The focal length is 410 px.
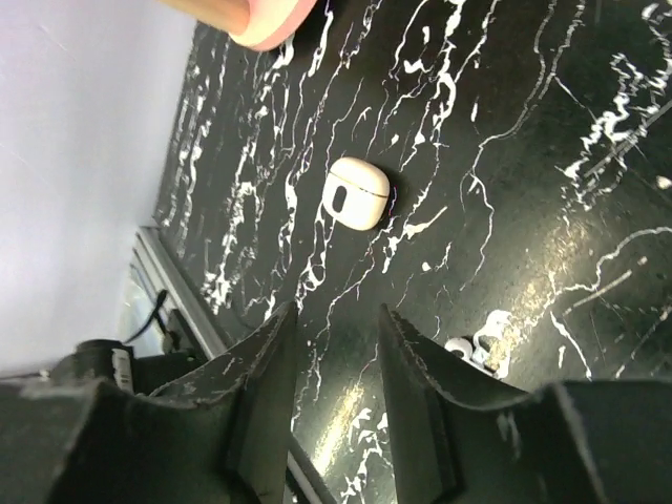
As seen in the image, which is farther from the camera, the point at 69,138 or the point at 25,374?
the point at 25,374

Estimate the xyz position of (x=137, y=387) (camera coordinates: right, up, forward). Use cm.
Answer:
(-20.8, -13.5, 41.8)

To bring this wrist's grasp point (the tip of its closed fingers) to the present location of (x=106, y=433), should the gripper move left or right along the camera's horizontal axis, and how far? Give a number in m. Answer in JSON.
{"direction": "left", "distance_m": 0.019}

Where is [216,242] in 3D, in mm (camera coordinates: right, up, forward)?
(-142, 17, 473)

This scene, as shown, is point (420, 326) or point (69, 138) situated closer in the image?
point (420, 326)

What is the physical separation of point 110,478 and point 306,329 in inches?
12.24

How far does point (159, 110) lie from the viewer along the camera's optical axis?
1.965 feet

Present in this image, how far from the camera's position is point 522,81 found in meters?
0.22

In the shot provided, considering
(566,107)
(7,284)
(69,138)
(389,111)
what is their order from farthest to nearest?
1. (7,284)
2. (69,138)
3. (389,111)
4. (566,107)

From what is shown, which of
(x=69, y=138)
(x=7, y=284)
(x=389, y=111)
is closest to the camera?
(x=389, y=111)

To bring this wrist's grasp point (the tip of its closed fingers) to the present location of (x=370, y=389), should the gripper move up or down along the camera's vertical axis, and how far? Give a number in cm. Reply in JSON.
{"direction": "down", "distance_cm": 7.4}

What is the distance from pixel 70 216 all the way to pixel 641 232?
2.271ft

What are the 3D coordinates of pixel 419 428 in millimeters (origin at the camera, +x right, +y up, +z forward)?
(14, -30, 71)

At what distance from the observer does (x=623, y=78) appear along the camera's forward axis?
18.2 cm

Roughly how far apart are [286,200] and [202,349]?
0.707ft

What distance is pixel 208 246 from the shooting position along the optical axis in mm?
489

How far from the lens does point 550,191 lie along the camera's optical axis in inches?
8.04

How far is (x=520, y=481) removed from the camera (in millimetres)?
39

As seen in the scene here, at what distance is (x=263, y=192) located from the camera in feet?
1.32

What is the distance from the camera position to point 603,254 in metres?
0.19

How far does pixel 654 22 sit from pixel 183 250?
1.687ft

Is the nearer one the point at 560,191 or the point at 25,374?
the point at 560,191

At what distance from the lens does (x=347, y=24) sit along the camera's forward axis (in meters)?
0.32

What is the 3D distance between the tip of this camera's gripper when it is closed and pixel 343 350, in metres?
0.17

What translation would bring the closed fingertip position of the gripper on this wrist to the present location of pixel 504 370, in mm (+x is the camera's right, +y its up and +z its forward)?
(90, -41, 70)

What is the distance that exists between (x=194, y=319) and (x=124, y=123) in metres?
0.31

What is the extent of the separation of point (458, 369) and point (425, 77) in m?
0.23
